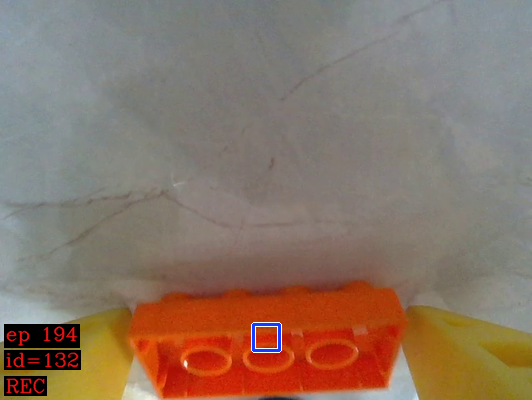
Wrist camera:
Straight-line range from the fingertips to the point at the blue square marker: 0.5 inches.
